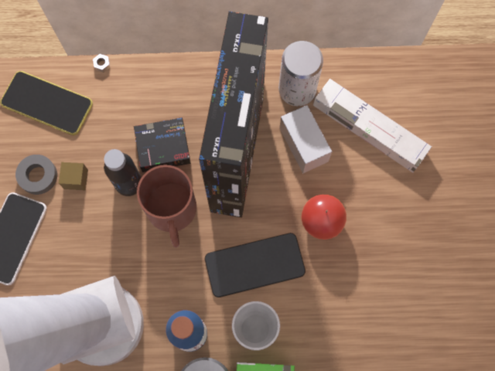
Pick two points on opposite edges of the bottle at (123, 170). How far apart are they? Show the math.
Actual span ≈ 4.4 cm
Opposite edges: (109, 179), (134, 165)
Apparent span = √((134 − 109)² + (179 − 165)²) = 29 px
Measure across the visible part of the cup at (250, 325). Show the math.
Actual span ≈ 7.1 cm
Opposite edges: (232, 325), (279, 325)
Apparent span = 279 − 232 = 47 px
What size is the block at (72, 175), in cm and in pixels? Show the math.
Actual span ≈ 4.3 cm
Opposite edges: (60, 175), (87, 177)
Apparent span = √((87 − 60)² + (177 − 175)²) = 27 px
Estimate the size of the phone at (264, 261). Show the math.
Actual span ≈ 15.3 cm
Opposite edges: (209, 276), (300, 253)
Apparent span = √((300 − 209)² + (276 − 253)²) = 94 px
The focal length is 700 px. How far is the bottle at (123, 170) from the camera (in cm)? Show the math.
Depth = focal length × actual span / apparent span = 700 × 4.4 / 29 = 106.2 cm
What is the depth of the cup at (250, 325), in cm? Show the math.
Depth = focal length × actual span / apparent span = 700 × 7.1 / 47 = 105.7 cm
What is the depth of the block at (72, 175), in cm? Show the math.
Depth = focal length × actual span / apparent span = 700 × 4.3 / 27 = 111.5 cm
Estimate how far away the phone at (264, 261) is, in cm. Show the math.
Depth = focal length × actual span / apparent span = 700 × 15.3 / 94 = 113.9 cm
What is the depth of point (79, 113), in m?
1.197
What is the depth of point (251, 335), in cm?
110.2
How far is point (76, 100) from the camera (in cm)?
120.3
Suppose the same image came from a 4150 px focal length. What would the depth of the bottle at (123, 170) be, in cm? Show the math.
Depth = focal length × actual span / apparent span = 4150 × 4.4 / 29 = 629.7 cm
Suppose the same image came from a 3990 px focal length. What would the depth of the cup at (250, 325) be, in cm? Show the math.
Depth = focal length × actual span / apparent span = 3990 × 7.1 / 47 = 602.7 cm
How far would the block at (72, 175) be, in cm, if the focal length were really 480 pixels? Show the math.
Depth = focal length × actual span / apparent span = 480 × 4.3 / 27 = 76.4 cm
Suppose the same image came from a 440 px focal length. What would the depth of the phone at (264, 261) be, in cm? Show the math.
Depth = focal length × actual span / apparent span = 440 × 15.3 / 94 = 71.6 cm
